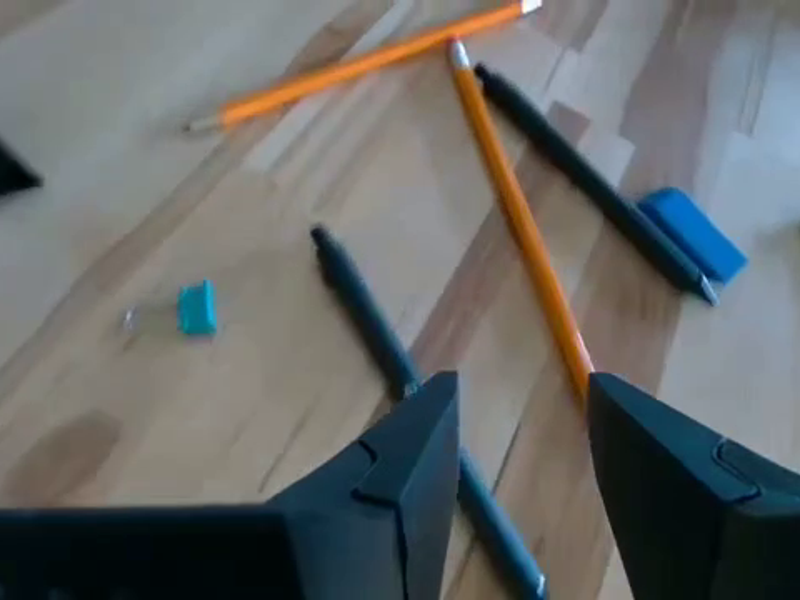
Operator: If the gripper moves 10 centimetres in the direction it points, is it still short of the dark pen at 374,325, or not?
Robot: no
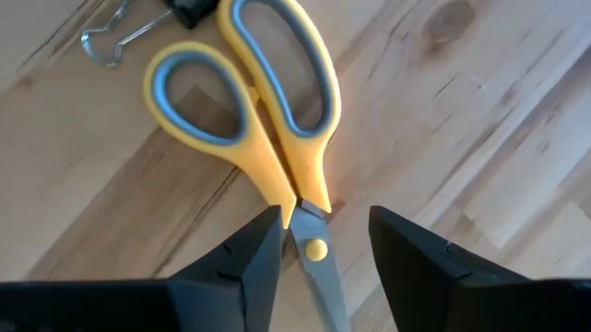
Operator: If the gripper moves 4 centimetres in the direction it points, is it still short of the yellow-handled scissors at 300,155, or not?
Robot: no
